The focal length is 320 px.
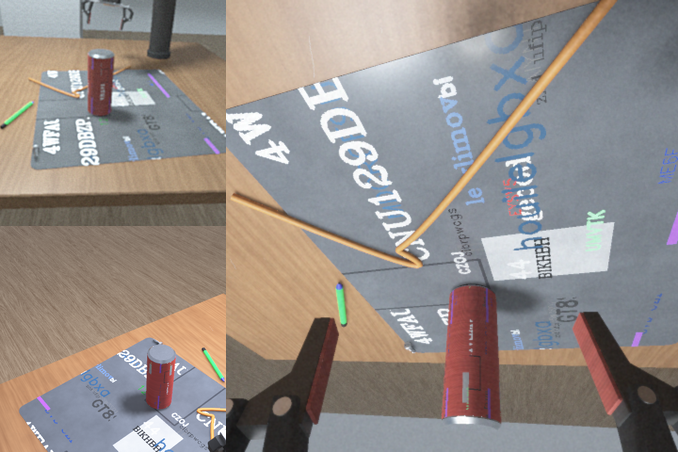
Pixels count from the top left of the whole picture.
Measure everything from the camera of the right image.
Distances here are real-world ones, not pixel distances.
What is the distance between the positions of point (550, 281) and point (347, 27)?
0.942ft

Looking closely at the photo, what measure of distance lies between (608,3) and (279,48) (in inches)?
6.87

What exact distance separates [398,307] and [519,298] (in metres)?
0.151

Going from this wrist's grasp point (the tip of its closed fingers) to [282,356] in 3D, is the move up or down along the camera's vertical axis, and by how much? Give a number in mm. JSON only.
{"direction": "down", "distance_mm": 207}

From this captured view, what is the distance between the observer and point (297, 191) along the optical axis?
265 millimetres

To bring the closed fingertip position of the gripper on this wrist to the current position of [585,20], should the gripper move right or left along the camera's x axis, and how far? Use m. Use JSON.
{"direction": "right", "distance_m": 0.064}

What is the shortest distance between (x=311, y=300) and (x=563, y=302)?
31.2cm

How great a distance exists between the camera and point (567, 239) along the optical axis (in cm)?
29.3

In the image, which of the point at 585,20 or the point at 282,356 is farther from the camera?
the point at 282,356

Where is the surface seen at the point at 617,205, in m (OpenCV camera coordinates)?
(0.129, -0.016, 0.259)

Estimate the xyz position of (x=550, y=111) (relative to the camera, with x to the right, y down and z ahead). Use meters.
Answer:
(0.061, -0.071, 0.202)

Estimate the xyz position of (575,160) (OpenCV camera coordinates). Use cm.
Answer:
(8.6, -4.6, 22.9)

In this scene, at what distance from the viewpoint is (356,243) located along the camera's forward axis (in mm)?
309

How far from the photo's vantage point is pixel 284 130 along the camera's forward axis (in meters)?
0.221

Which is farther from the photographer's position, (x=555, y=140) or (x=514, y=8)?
(x=555, y=140)

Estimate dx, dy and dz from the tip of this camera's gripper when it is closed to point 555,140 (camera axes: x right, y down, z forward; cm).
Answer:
(6.6, -9.2, 10.3)

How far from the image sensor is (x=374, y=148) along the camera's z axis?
0.229m

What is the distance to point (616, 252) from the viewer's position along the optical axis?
0.302 meters

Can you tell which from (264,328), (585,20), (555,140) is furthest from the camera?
(264,328)

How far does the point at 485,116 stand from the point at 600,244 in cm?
16.7

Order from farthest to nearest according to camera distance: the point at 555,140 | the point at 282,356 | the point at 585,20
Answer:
the point at 282,356, the point at 555,140, the point at 585,20

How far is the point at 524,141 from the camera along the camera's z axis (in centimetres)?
21.9

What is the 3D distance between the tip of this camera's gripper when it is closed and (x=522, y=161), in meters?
0.150

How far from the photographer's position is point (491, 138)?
218 millimetres

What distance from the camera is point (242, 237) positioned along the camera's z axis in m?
0.318

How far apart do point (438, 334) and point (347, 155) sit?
31.7cm
